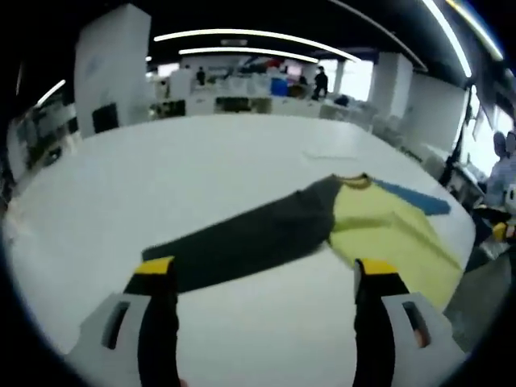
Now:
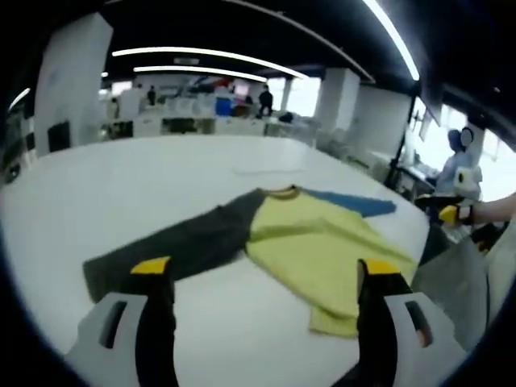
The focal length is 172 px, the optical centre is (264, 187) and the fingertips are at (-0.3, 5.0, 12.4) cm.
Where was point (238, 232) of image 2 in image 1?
[321, 220]
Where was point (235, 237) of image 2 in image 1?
[319, 225]
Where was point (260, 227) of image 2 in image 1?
[342, 217]
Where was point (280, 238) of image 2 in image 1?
[359, 230]
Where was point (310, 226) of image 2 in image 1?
[384, 220]
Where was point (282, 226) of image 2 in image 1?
[361, 217]
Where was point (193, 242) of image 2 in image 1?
[276, 229]
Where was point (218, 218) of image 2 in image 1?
[298, 205]
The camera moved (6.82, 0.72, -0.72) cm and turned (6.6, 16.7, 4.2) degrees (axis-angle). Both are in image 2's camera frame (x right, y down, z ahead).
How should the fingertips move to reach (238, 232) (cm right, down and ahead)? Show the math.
In image 1: (321, 220)
Lens distortion: too large to triangulate
Estimated depth ≈ 30.6 cm
Right of the camera ≈ -4.8 cm
Down from the camera ≈ 8.2 cm
From the fingertips = (right, down, depth) - fingertips = (-4.8, 8.2, 30.6) - (-0.3, 5.0, 12.4) = (-4.5, 3.2, 18.2) cm
Is that point where the fingertips would close? no
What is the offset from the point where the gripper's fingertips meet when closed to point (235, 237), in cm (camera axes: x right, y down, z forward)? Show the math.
In image 1: (319, 225)
Lens distortion: too large to triangulate
Estimated depth ≈ 29.4 cm
Right of the camera ≈ -5.3 cm
Down from the camera ≈ 8.9 cm
From the fingertips = (right, down, depth) - fingertips = (-5.3, 8.9, 29.4) - (-0.3, 5.0, 12.4) = (-5.0, 3.9, 17.0) cm
Is that point where the fingertips would close? no
